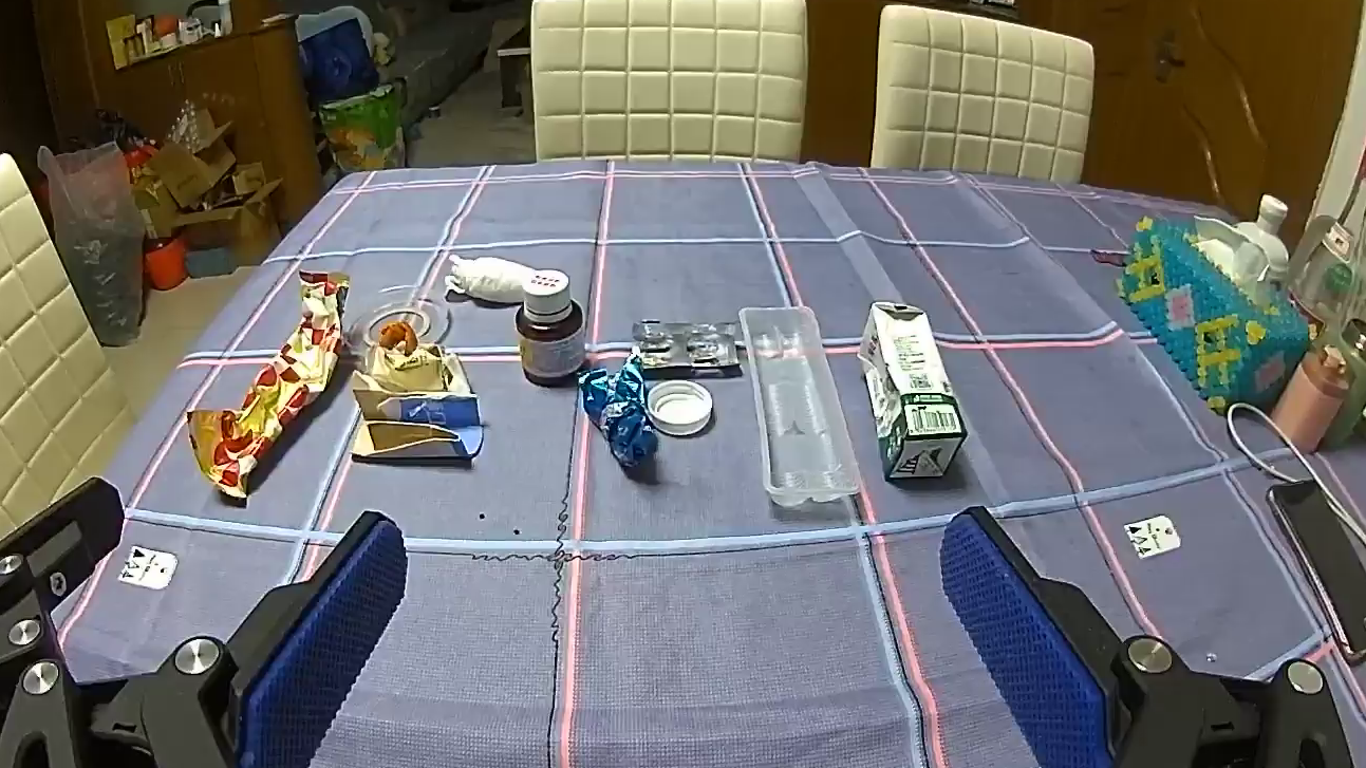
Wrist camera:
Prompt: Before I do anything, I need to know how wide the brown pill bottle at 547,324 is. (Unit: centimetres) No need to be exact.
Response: 4

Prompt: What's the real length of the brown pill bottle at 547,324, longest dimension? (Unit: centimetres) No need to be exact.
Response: 8

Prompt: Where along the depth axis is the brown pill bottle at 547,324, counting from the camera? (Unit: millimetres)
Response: 409

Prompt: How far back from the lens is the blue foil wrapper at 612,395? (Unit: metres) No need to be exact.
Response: 0.38

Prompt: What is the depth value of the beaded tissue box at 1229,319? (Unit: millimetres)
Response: 389

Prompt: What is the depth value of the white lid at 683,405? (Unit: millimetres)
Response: 414

